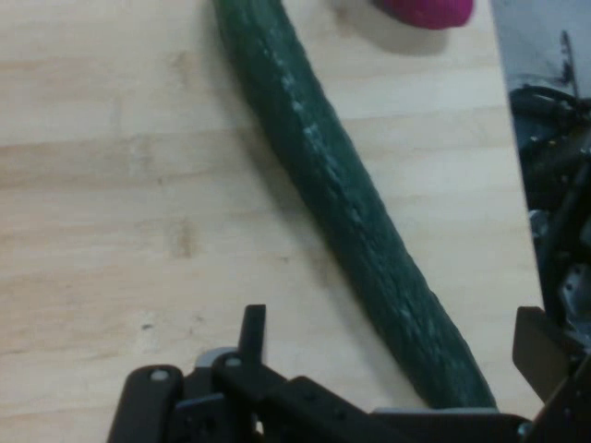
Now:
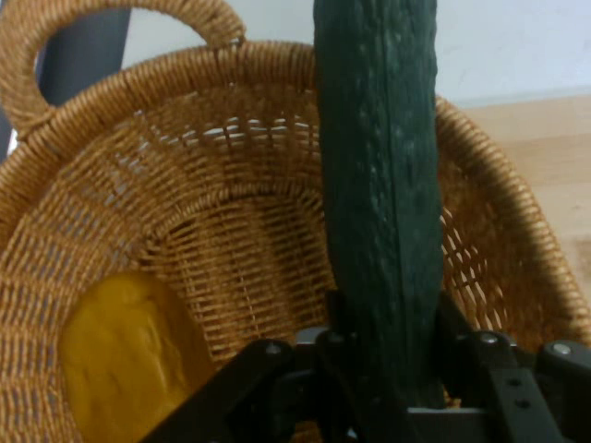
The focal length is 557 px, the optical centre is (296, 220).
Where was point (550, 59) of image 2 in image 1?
out of view
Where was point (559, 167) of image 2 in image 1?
out of view
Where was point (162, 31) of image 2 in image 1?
out of view
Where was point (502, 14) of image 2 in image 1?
out of view
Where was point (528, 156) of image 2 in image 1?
out of view
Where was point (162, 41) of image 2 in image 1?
out of view
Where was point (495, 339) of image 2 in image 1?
on the gripper
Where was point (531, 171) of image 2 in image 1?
out of view
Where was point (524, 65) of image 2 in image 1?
out of view
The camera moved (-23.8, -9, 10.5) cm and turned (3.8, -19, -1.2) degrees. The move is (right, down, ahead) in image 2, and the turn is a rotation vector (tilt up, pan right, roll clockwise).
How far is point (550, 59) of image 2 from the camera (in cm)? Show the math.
In image 1: out of view, so can't triangulate
Depth by eye ≈ 27.3 cm
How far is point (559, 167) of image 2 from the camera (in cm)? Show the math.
In image 1: out of view, so can't triangulate
Depth by eye ≈ 26.2 cm
